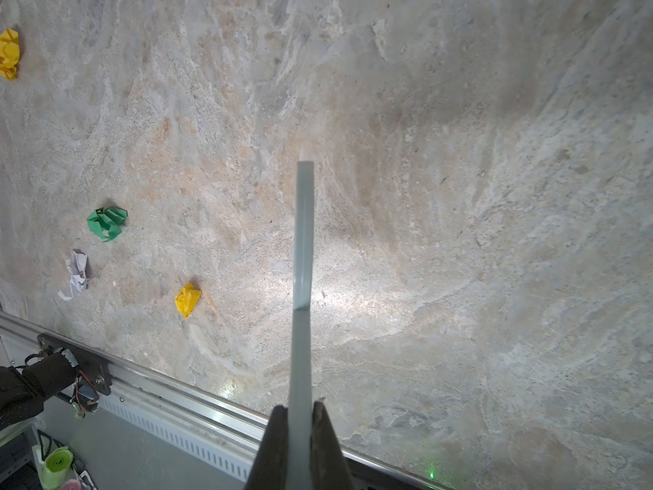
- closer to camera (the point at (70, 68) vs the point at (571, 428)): point at (571, 428)
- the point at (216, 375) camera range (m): 0.342
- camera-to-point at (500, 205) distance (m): 0.208
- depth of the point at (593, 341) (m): 0.211
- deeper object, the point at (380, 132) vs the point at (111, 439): point at (111, 439)
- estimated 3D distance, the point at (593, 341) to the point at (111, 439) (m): 0.737
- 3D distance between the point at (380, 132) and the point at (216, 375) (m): 0.328
